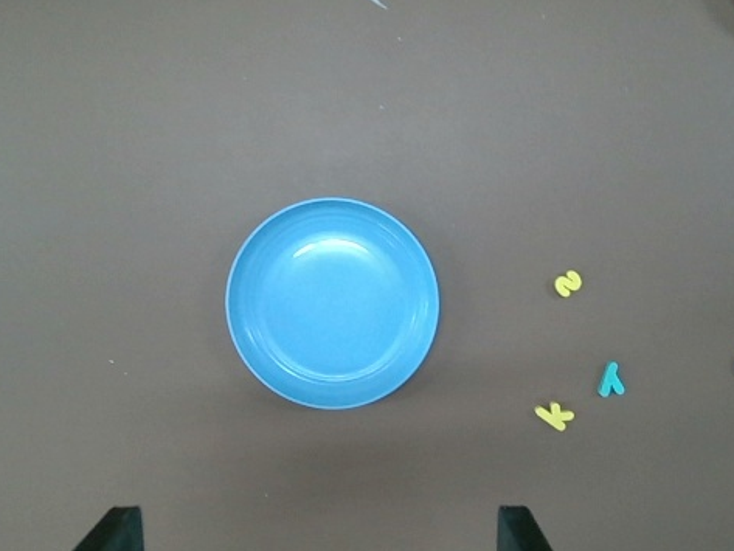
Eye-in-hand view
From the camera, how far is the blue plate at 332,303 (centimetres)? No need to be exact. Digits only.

58

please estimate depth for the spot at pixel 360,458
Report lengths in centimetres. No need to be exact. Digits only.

59

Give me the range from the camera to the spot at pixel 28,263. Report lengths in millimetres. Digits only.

581

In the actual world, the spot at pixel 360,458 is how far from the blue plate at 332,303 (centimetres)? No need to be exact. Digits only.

16

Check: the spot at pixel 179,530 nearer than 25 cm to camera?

No.

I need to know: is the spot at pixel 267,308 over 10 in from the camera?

Yes.

